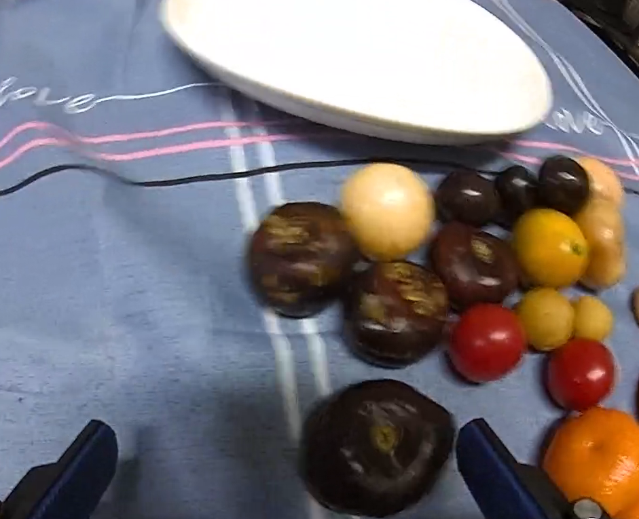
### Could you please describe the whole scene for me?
A blue cloth with pink, white and black lines is spread out under a pale, shallow dish and a group of round, fruit-like items. The items are dark brown or purple, red, yellow, orange and cream, and most are gathered on the right. The two dark tips of a gripper show at the bottom of the view.

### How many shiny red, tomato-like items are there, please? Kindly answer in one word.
Two

### What is the distance between the camera and the big dark purple fruit located at x=378, y=446? Don't use digits.
eleven centimetres

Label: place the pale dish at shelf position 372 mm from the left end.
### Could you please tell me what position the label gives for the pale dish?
372 mm from the left end

### How far is the blue tablecloth located at x=14, y=294 away from the big dark purple fruit located at x=378, y=446? Don't use digits.
fifteen centimetres

### Could you estimate how far the blue tablecloth located at x=14, y=294 is from the camera? Don't use digits.
thirteen centimetres

### camera to the point at x=352, y=252 distance pls
Don't use digits.
fifteen centimetres

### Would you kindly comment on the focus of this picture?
The picture is slightly soft and blurry, though the objects are still easy to make out.

